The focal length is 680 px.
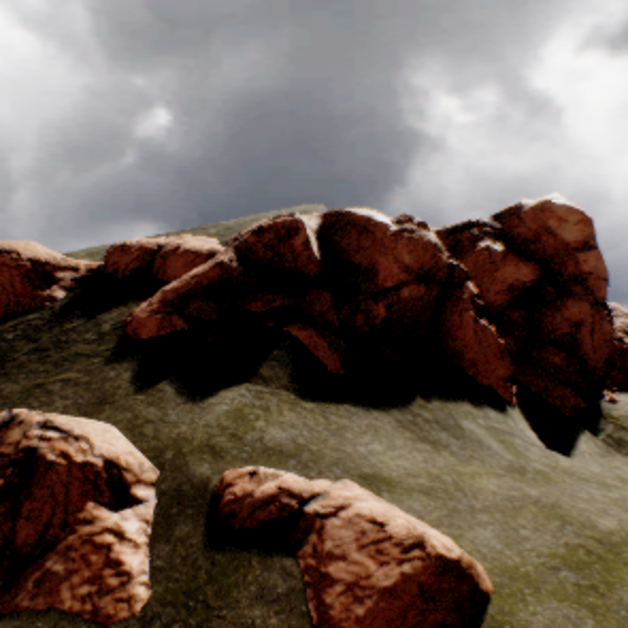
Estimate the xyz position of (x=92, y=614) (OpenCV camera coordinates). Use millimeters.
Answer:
(-3519, 4774, 10439)

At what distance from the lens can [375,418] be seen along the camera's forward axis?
16167 millimetres

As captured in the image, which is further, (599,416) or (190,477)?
(599,416)

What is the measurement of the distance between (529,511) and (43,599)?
9.05 metres

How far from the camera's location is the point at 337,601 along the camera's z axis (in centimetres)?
983

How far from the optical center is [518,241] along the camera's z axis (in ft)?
96.1

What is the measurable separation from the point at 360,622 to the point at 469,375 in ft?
39.2

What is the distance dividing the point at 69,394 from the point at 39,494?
5068mm

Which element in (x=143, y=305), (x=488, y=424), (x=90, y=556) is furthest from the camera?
(x=143, y=305)

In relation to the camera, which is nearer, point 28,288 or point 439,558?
point 439,558

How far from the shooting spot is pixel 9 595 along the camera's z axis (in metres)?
11.0

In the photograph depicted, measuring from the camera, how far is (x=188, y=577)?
10.9m

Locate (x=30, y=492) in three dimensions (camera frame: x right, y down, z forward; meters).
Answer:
(-5.20, 3.31, 12.09)

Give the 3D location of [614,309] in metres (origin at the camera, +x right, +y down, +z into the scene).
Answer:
(13.68, -0.08, 32.11)

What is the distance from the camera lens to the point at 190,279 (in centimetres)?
1975

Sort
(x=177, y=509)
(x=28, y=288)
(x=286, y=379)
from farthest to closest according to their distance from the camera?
(x=28, y=288)
(x=286, y=379)
(x=177, y=509)

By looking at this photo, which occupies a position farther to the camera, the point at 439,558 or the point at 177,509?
the point at 177,509

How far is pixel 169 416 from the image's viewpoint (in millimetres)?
15110

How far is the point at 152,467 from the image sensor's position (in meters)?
13.3

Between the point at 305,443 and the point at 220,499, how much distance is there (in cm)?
259

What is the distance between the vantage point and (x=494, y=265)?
91.5 ft

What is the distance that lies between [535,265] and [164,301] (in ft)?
51.5

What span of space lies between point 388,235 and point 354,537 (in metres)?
11.4
